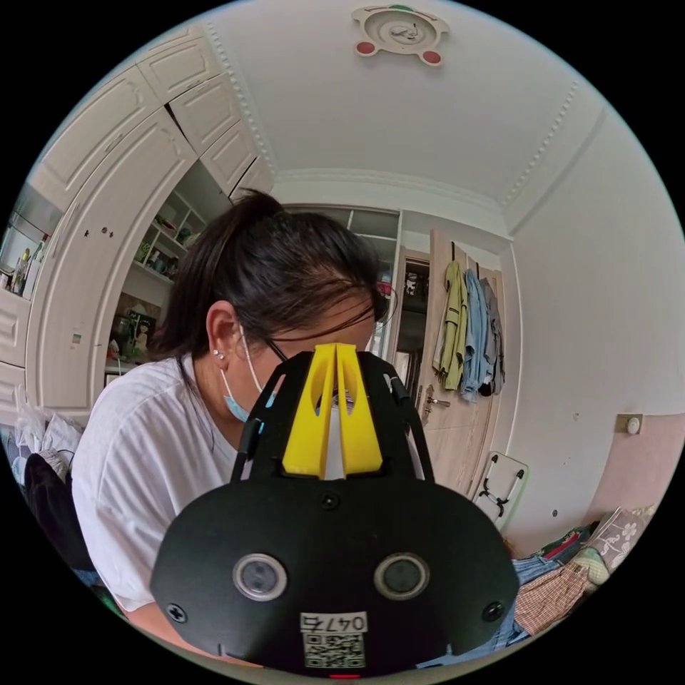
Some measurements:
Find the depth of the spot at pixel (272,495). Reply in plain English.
The spot at pixel (272,495) sits about 1.8 inches away.
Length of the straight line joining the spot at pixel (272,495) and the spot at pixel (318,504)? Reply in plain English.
Around 0.5 inches, point to point.
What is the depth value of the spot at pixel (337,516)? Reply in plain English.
It's about 1.6 inches away.
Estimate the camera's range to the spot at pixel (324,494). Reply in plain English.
Approximately 1.8 inches.
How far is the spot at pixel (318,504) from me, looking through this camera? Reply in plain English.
I'd say 1.7 inches.
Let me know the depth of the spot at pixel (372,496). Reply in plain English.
I'd estimate 1.8 inches.
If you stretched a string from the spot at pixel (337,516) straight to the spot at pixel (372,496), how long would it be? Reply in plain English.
Somewhere around 0.4 inches.
